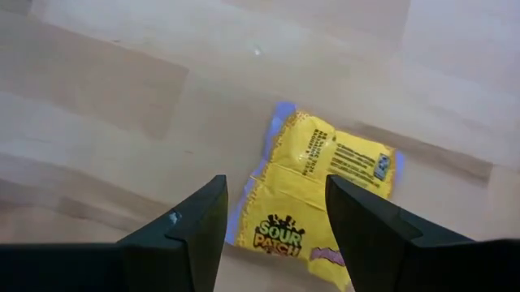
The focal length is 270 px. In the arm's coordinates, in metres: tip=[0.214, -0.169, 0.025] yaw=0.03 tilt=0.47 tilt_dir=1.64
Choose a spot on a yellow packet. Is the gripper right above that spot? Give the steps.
Yellow packet: at (279, 225)
Where the gripper would land: (280, 186)
Offset right in the picture ≈ -0.001 m
Offset up in the picture ≈ -0.019 m
Picture right, in the arm's axes = (cos(yaw), sin(yaw)) = (cos(0.03), sin(0.03)) = (1.000, 0.030)
Picture up, in the arm's axes = (-sin(yaw), cos(yaw)) = (-0.030, 1.000)
Move = offset right · picture right + offset up · picture up = -0.001 · (1.000, 0.030) + (-0.019) · (-0.030, 1.000) = (0.000, -0.019) m
Goal = tip + move = (0.214, -0.169) + (0.000, -0.019) = (0.214, -0.188) m
Length of the move = √(0.000² + (-0.019)²) = 0.019 m
Lined up (within 0.02 m)? 0.019 < 0.02, so yes
